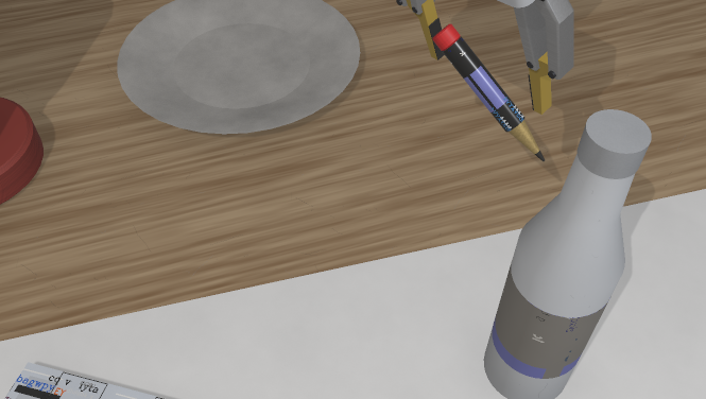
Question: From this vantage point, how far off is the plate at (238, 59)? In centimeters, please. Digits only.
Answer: 72.3

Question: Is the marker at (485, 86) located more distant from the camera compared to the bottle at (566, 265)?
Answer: yep

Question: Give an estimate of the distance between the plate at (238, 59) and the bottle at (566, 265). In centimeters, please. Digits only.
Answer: 46.2

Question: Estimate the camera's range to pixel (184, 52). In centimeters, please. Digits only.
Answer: 73.1

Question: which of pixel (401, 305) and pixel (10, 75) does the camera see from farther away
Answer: pixel (10, 75)

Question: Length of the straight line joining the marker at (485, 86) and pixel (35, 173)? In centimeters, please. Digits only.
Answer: 40.4

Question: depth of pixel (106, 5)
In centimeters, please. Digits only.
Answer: 79.4

